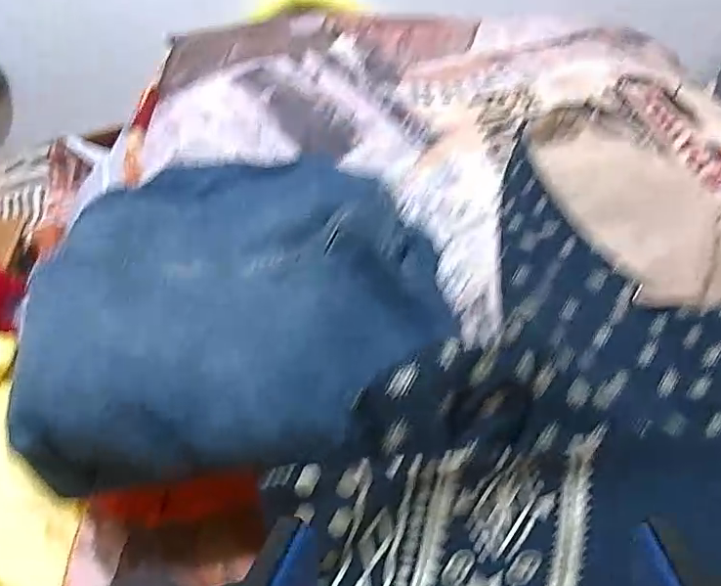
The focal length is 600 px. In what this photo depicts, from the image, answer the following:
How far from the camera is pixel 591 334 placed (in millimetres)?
320

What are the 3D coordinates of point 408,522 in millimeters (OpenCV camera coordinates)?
(19, 101, 251)

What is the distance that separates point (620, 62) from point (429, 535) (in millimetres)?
625

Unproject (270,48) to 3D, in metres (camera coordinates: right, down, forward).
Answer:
(-0.118, -0.295, 0.682)

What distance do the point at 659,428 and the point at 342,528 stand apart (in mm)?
170

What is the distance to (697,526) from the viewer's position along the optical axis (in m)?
0.227

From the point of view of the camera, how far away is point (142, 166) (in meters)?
0.597

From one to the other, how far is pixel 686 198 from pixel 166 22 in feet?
4.639

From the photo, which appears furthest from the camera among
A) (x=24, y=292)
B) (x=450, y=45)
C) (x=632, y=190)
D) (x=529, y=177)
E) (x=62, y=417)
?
(x=450, y=45)

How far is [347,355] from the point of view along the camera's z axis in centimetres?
28.2

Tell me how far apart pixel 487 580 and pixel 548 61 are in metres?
0.619

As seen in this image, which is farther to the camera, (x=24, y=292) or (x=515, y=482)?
(x=24, y=292)

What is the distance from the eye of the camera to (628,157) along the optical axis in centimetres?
40.5

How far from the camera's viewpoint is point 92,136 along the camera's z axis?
0.957m

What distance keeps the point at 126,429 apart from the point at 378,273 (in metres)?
0.150

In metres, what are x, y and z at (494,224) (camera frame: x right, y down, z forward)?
(0.099, -0.052, 0.440)

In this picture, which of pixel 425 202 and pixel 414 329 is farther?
pixel 425 202

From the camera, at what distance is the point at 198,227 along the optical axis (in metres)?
0.381

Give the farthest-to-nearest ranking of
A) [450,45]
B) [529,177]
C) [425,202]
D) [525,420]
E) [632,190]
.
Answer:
1. [450,45]
2. [425,202]
3. [529,177]
4. [632,190]
5. [525,420]

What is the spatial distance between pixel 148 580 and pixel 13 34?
1.612 m

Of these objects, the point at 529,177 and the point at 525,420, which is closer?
the point at 525,420

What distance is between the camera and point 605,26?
0.777 meters

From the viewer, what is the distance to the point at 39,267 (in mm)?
310
